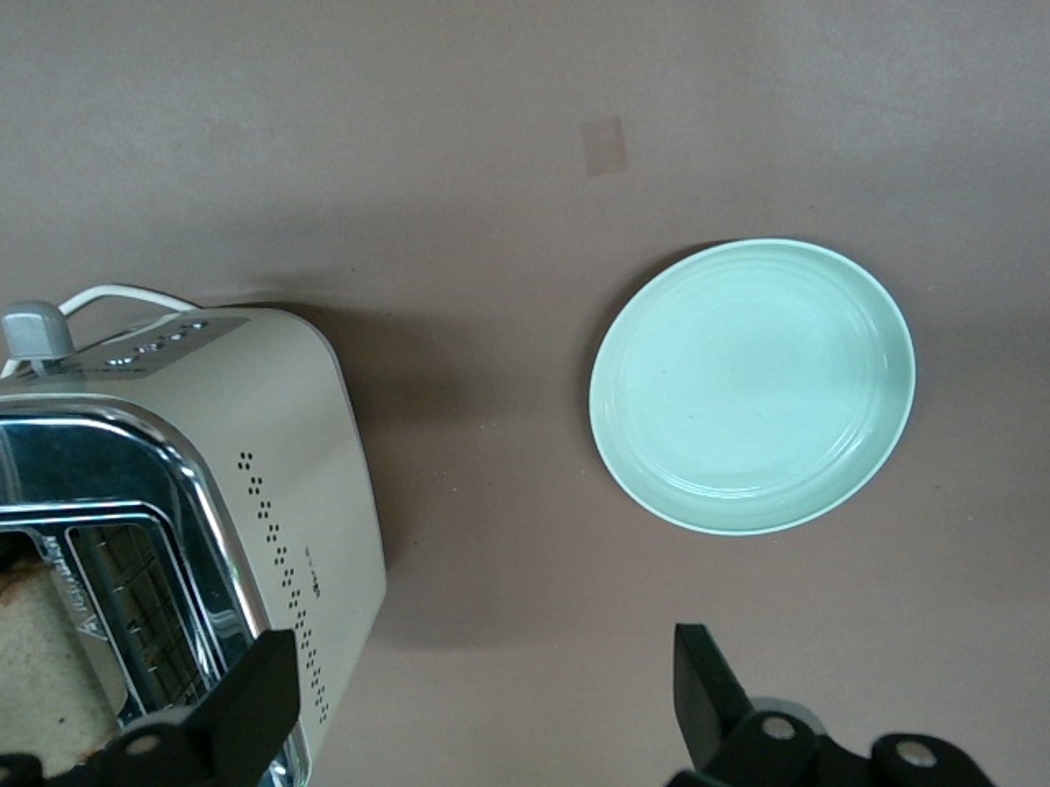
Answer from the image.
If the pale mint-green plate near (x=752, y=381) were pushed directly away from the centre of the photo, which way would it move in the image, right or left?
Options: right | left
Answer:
right
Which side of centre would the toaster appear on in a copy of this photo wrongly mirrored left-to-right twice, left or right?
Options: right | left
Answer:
left
